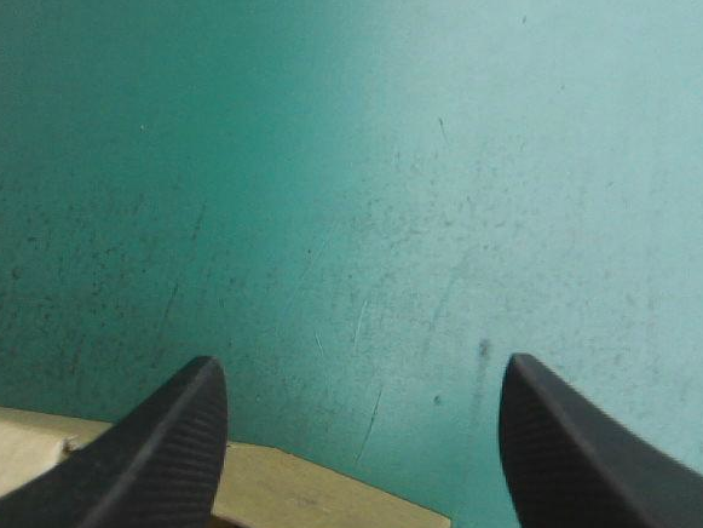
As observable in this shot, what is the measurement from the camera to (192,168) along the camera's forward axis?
15.83 inches

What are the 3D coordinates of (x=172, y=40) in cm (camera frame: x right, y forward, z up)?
(-13.1, 43.5, 16.4)

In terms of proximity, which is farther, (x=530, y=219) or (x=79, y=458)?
(x=530, y=219)

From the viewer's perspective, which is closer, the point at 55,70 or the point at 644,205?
the point at 644,205

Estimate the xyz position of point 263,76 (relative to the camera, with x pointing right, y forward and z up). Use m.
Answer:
(-0.061, 0.410, 0.130)

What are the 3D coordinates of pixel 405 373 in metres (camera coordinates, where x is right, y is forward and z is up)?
(0.030, 0.338, -0.061)

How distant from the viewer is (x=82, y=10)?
46.3cm

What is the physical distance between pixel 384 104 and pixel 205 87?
13.0cm

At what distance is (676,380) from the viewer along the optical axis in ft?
1.023

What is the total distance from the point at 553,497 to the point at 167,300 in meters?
0.320

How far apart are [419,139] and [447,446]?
0.182 metres

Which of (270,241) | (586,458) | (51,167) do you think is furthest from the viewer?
(51,167)

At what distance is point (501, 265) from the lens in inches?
13.52

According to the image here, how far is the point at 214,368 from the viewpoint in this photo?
0.113m

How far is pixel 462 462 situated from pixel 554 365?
7.1 cm

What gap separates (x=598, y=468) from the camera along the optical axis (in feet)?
0.263

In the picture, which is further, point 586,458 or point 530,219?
point 530,219

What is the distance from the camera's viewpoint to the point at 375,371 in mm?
341

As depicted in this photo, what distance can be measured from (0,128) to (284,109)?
221 millimetres

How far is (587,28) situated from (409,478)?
29.0 cm

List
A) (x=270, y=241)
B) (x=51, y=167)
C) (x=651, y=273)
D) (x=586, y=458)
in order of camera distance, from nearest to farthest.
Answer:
(x=586, y=458) < (x=651, y=273) < (x=270, y=241) < (x=51, y=167)

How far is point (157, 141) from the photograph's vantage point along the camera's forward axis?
414mm

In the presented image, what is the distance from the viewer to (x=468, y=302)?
0.342m
